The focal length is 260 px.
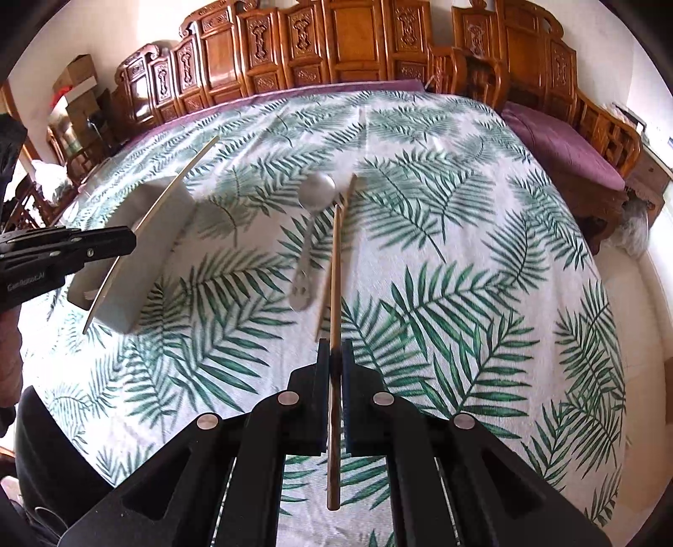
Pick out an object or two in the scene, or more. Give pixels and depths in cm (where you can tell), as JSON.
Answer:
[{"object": "spoon", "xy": [311, 219], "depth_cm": 26.4}, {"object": "bin", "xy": [155, 252], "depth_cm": 24.5}, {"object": "pale chopstick", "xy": [162, 195]}, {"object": "tablecloth", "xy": [462, 252], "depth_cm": 22.1}]

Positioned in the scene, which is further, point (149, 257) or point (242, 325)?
point (149, 257)

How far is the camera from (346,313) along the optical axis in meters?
0.203

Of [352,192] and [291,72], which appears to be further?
[291,72]

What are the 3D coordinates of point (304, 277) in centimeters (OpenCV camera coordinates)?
(-2.6, -0.6, 22.5)

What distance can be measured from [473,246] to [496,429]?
0.165 m

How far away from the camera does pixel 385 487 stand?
0.128 m

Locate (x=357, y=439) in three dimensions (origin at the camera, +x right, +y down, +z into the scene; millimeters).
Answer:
(7, 46, 67)

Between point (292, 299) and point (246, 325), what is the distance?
0.045m

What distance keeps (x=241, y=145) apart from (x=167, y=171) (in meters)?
0.172

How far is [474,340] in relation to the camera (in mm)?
176

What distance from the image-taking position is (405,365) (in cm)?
17.4

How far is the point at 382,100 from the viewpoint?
0.457 m

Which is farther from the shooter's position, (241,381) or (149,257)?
(149,257)

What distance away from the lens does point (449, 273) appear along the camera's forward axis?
21.1 cm

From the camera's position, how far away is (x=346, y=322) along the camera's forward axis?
7.79 inches

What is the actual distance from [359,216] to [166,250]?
0.751 feet

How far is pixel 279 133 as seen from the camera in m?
0.406
